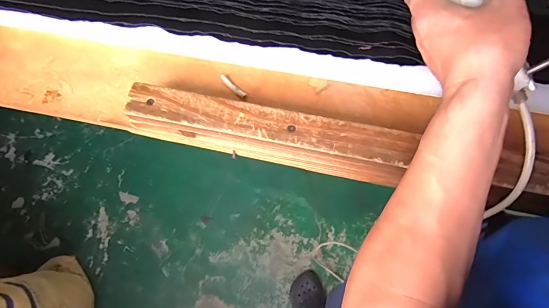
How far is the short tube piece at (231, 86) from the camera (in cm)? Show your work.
Edges: (220, 75), (245, 98)
Real size ≈ 3.9 cm
Apparent size = √((245 − 220)² + (98 − 75)²) = 34 px
Focal length ≈ 350 px
Distance from the camera = focal length × real size ÷ apparent size = 350 × 3.9 ÷ 34 = 40.1 cm
